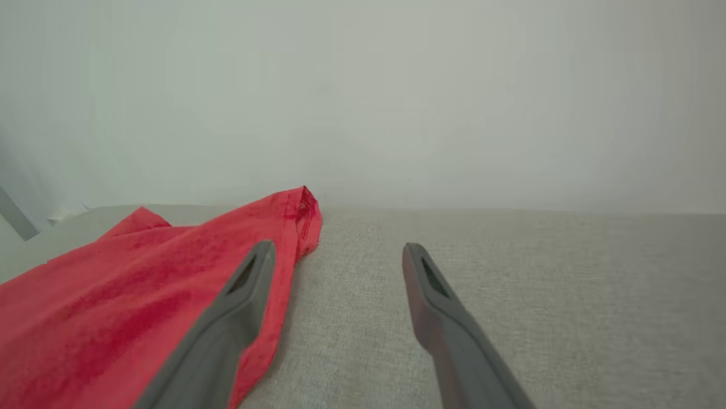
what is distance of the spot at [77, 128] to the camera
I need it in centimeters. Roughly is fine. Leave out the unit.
76

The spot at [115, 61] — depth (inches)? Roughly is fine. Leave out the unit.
24

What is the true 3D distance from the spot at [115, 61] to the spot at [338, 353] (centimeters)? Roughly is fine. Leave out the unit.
74

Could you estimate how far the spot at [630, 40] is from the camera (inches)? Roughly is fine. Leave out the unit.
16

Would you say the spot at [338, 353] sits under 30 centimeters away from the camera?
Yep.

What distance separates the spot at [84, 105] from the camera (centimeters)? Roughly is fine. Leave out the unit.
70

